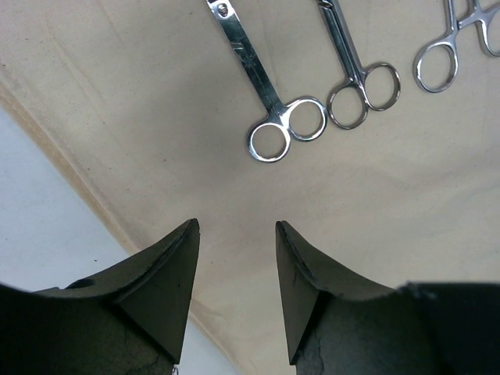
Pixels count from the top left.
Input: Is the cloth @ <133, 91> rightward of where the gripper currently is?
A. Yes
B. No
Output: B
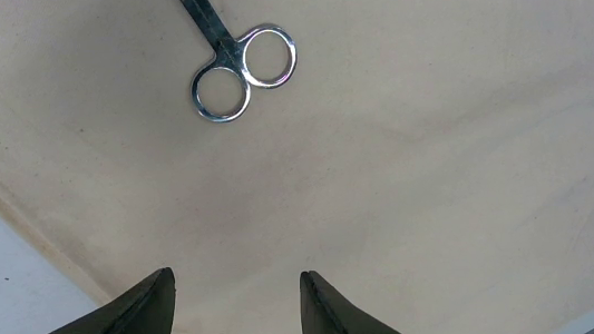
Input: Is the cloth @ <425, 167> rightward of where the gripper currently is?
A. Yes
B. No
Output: A
